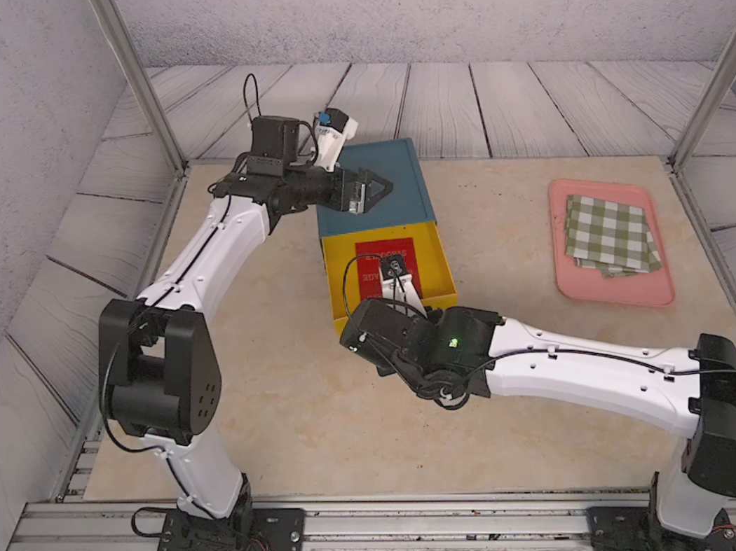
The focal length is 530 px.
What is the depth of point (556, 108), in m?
1.169
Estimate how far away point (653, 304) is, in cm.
99.6
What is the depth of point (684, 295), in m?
1.007
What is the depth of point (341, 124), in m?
0.780
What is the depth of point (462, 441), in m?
0.837
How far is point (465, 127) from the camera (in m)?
1.206
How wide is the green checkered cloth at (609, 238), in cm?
18.3
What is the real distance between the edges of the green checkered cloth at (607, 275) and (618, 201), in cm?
17.8
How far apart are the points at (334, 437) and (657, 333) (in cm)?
59.8
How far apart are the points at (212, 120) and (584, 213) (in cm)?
83.9
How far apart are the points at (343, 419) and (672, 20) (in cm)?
94.2
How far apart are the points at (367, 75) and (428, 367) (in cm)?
72.0
